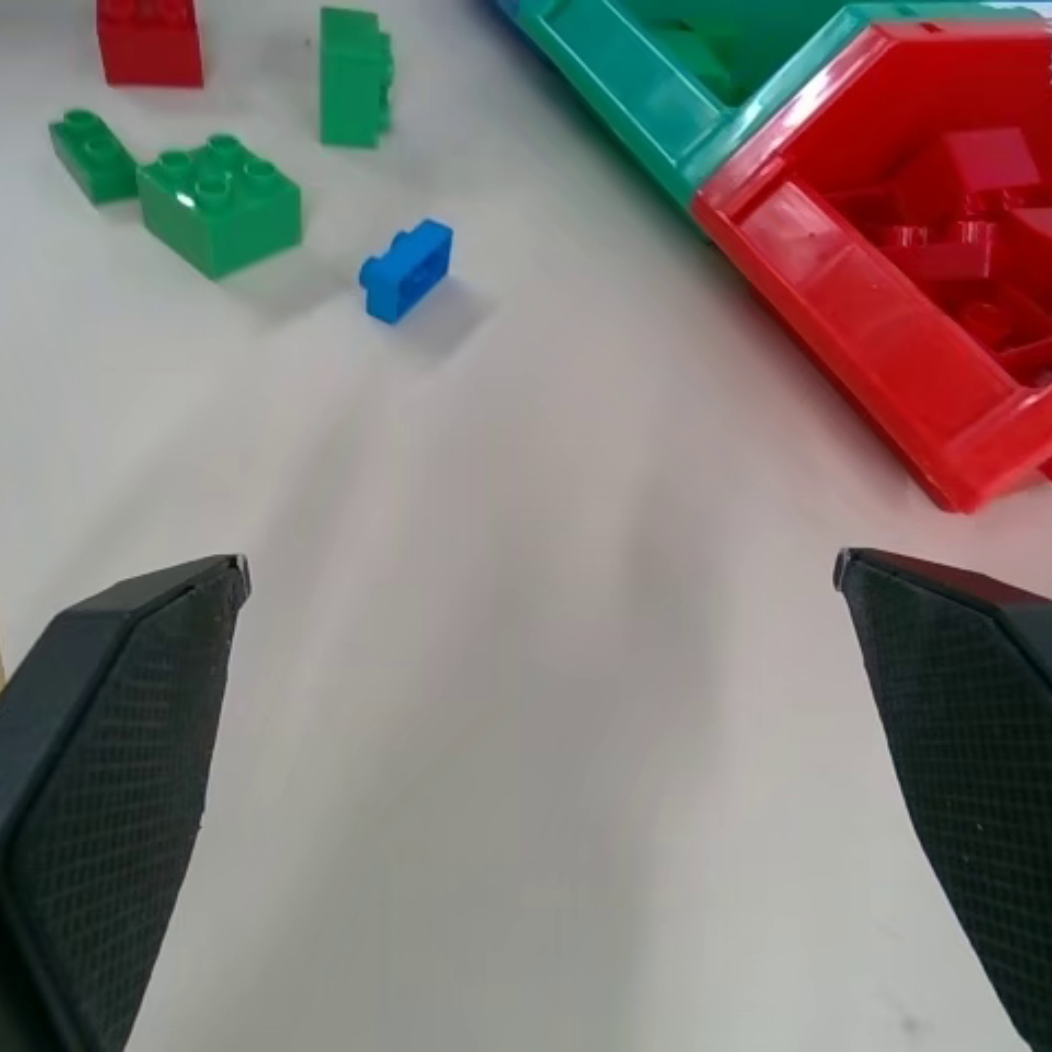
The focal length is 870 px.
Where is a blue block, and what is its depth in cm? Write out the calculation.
Position in the image: (404, 266)
Edges: (387, 249), (428, 290)
Size in the image = √((428 − 387)² + (290 − 249)²) = 58 px
Actual size ≈ 1.6 cm
Distance from the camera = focal length × actual size ÷ size in the image = 870 × 1.6 ÷ 58 = 24.0 cm
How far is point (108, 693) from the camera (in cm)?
6.8
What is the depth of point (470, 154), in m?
0.296
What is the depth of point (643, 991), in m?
0.140
